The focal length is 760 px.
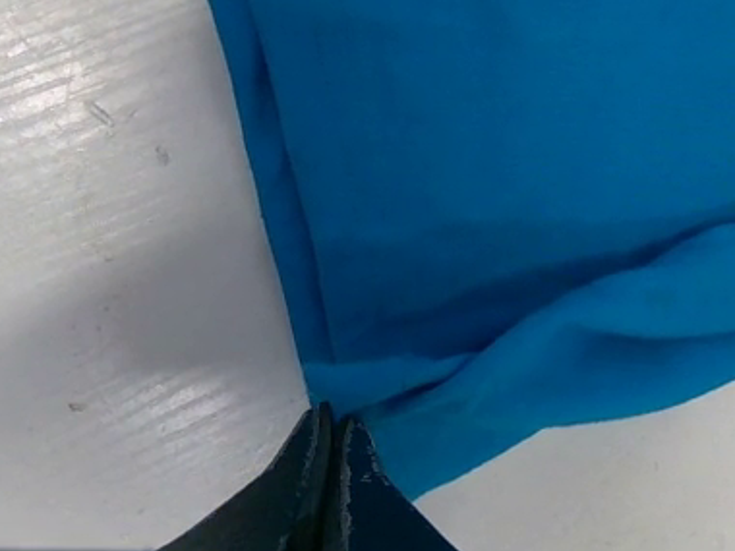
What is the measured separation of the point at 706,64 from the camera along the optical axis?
0.645ft

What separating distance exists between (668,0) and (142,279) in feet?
0.476

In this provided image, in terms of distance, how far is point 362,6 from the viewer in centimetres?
17.5

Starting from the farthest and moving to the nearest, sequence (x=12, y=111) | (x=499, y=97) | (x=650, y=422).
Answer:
(x=650, y=422), (x=499, y=97), (x=12, y=111)

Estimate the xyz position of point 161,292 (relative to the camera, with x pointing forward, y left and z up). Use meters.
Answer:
(0.184, 0.050, -0.004)

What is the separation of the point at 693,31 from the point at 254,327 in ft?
0.435

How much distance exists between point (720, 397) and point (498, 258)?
0.293 feet

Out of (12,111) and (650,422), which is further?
(650,422)

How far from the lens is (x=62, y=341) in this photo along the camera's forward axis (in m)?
0.182

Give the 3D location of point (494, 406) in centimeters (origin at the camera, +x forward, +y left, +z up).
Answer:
(19.5, -3.3, -3.4)

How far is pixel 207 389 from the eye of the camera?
7.58 inches

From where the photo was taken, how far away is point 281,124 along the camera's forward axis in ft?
0.585

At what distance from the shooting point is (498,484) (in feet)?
0.714

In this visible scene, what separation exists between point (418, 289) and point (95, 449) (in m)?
0.092

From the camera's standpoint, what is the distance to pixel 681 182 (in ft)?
0.669

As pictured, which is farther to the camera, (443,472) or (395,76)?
(443,472)

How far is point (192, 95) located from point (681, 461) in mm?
177

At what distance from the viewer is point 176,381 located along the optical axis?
0.625ft

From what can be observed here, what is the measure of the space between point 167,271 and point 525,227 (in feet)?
0.298

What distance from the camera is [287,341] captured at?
0.636ft

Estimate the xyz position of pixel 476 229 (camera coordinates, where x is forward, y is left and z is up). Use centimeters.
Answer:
(19.5, -2.8, 1.1)

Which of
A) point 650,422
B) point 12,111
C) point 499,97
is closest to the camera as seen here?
point 12,111
